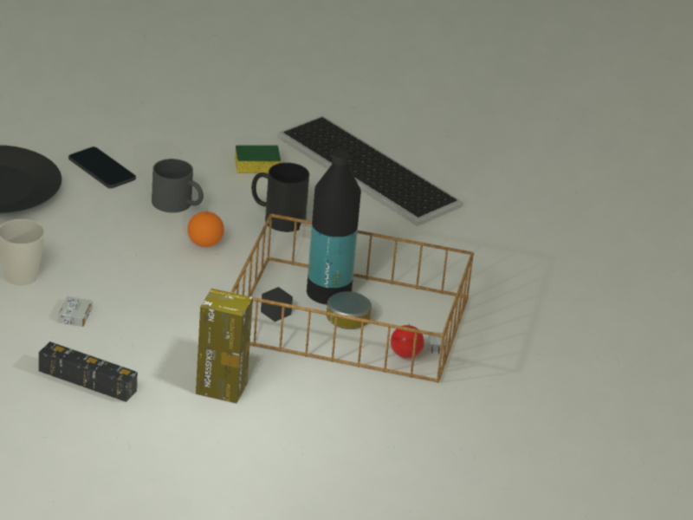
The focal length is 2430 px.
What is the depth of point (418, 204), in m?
4.974
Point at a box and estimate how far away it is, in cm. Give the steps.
Position in the image: (74, 311)
Opposite edges: (60, 309), (89, 314)
Size in the image = √((89 − 60)² + (314 − 309)²) = 29 px
Actual size ≈ 5.6 cm
Depth = focal length × actual size / size in the image = 2430 × 5.6 / 29 = 469.2 cm
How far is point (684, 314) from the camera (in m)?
4.739
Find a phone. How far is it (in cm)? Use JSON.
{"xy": [102, 167], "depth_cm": 501.6}
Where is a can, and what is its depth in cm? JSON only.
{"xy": [349, 308], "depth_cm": 460.5}
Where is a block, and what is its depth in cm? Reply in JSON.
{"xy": [276, 309], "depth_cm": 459.5}
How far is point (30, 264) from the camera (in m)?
4.621
